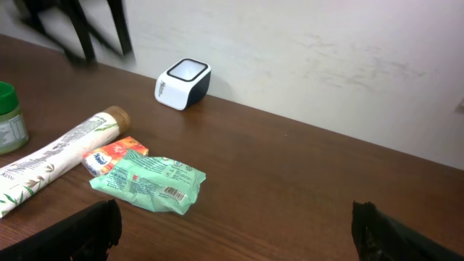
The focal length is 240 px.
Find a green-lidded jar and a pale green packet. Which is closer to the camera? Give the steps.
Green-lidded jar: at (13, 133), depth ≈ 31.9 cm
Pale green packet: at (155, 182), depth ≈ 29.0 cm
Comparison: 29.0 < 31.9
Answer: pale green packet
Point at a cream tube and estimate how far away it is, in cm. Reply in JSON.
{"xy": [32, 171], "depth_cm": 27.3}
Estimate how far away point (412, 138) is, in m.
0.550
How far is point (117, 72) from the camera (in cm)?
66.4
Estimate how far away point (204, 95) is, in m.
0.594
